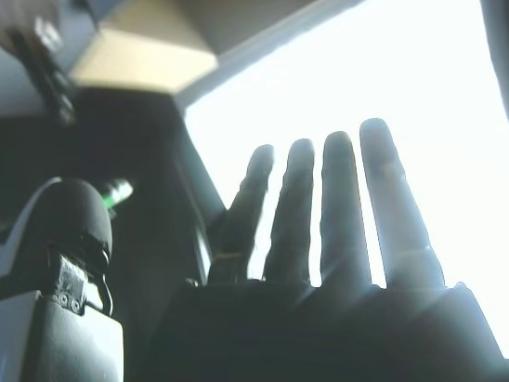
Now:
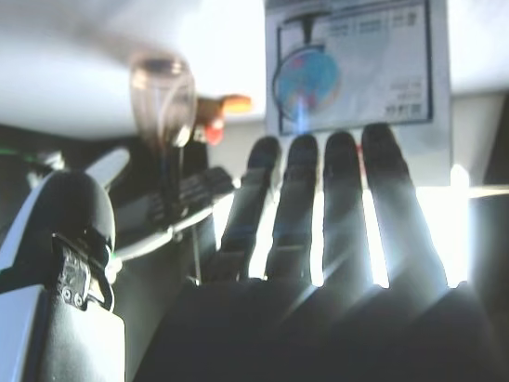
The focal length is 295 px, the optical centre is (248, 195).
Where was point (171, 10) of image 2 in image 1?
out of view
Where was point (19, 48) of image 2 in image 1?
out of view
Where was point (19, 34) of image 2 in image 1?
out of view
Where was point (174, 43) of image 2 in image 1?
out of view
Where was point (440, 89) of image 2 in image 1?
out of view
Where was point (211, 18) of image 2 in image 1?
out of view
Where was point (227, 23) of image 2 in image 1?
out of view
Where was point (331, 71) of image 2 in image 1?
out of view
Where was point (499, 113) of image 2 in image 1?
out of view
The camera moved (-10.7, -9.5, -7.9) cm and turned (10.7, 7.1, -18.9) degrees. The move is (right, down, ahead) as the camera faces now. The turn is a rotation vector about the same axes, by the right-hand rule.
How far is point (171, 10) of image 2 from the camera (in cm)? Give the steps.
Same point in image 1: out of view, so can't triangulate
Depth by eye ≈ 27.5 cm
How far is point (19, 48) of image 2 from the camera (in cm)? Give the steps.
Same point in image 1: out of view, so can't triangulate
Depth by eye ≈ 33.2 cm
